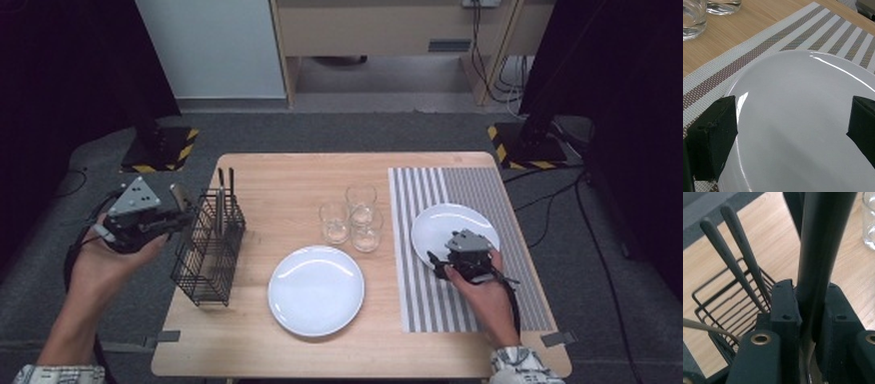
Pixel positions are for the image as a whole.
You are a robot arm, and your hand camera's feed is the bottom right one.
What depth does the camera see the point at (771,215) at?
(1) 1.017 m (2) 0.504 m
(2)
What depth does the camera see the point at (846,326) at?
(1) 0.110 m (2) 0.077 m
(2)
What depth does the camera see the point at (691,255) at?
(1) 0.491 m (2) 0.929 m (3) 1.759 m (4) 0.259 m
(1)
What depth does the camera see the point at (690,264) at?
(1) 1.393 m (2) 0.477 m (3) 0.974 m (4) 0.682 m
(2)
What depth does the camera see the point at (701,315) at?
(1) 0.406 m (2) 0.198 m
(1)
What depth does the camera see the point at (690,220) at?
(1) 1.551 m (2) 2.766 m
(1)
